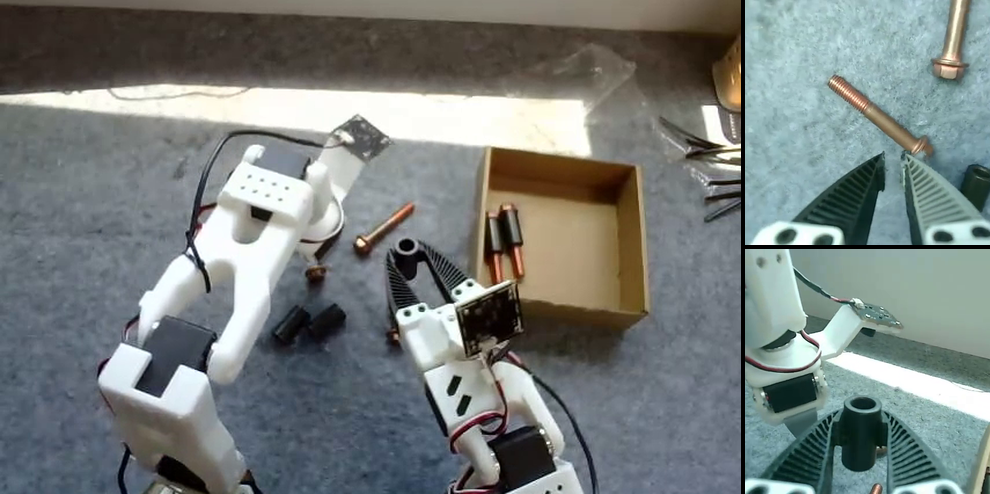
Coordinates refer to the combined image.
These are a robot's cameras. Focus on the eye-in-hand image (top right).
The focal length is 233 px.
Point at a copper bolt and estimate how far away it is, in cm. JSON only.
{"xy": [878, 116], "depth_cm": 14.1}
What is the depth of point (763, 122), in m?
0.16
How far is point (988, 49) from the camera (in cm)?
13.2
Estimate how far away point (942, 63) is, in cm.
12.3
